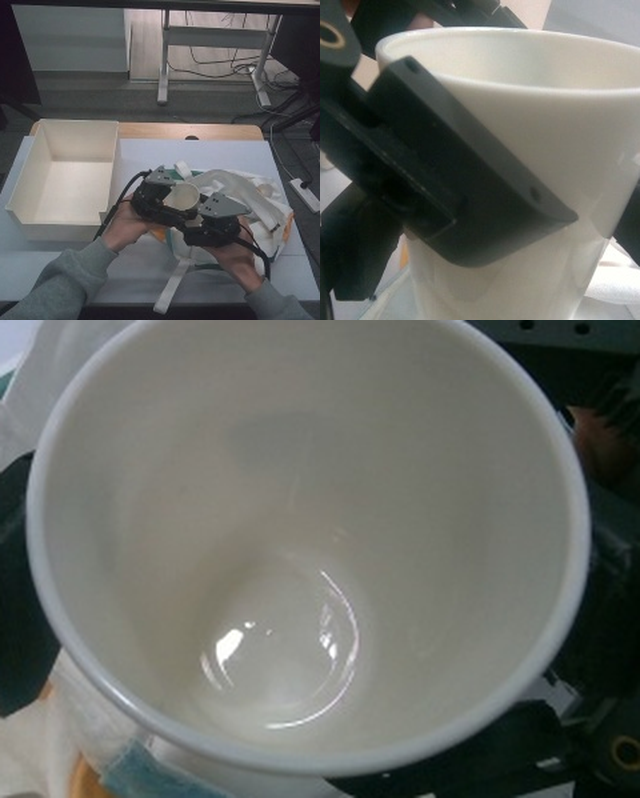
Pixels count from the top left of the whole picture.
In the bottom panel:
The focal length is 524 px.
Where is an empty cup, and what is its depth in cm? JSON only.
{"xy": [304, 534], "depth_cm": 13.2}
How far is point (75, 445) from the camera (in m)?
0.083
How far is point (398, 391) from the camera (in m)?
0.096
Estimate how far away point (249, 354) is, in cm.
9.7
